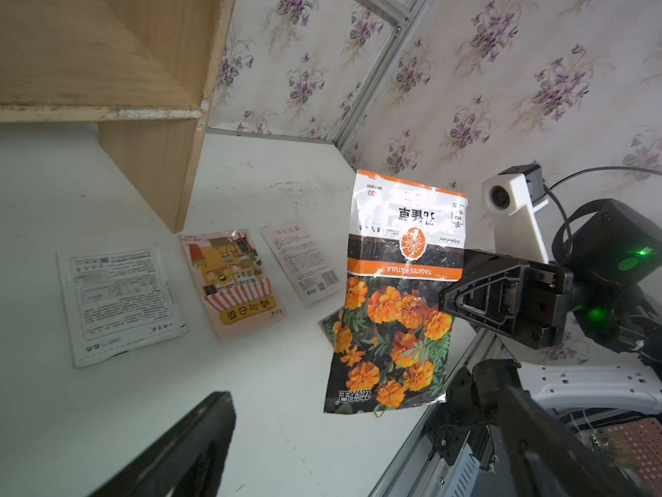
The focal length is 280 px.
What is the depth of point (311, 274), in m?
0.547
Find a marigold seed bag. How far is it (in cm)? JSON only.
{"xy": [387, 332], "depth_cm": 22.1}
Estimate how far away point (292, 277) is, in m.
0.521
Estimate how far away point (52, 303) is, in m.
0.314
